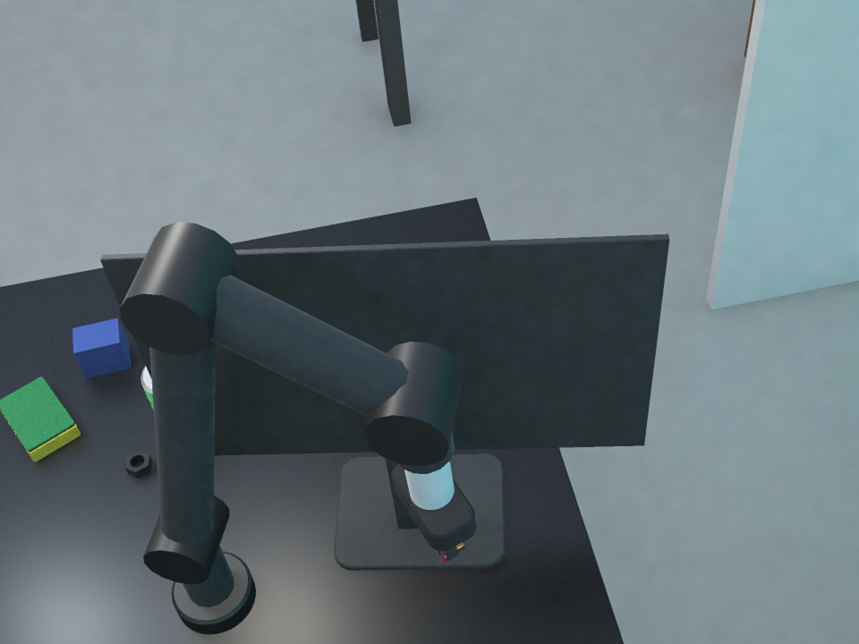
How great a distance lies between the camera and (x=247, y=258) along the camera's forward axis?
43.13 inches

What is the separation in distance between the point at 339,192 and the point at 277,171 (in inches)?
7.84

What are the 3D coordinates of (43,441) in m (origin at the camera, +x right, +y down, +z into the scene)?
(-0.541, 0.167, 1.543)

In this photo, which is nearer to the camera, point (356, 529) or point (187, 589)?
point (187, 589)

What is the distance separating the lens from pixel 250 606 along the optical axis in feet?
4.508

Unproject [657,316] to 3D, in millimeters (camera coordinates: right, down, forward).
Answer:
(237, -6, 1145)

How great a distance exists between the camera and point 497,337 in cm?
117.7

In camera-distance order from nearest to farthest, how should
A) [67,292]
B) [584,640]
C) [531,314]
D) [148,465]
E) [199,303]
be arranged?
[199,303]
[531,314]
[584,640]
[148,465]
[67,292]

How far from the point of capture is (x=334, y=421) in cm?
130.0

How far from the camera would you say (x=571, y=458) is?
2.281 metres

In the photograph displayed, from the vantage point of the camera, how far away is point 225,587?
4.396 feet

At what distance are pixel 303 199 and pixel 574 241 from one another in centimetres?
188.1

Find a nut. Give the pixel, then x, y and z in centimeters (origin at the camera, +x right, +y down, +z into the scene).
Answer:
(141, 469), at (-39.6, 20.3, 151.6)

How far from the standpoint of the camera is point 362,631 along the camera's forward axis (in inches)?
53.17

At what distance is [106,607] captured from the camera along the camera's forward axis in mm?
1399

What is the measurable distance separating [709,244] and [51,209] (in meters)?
1.702

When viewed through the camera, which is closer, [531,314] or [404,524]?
[531,314]

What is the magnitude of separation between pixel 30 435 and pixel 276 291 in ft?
2.017

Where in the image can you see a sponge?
(38, 419)
